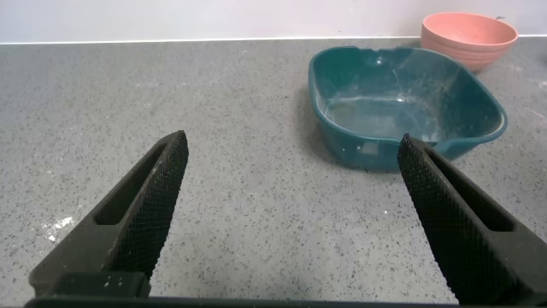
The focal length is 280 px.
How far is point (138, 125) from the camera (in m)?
0.41
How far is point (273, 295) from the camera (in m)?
0.24
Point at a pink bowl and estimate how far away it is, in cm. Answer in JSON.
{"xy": [492, 37], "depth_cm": 49.1}
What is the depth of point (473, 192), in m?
0.09
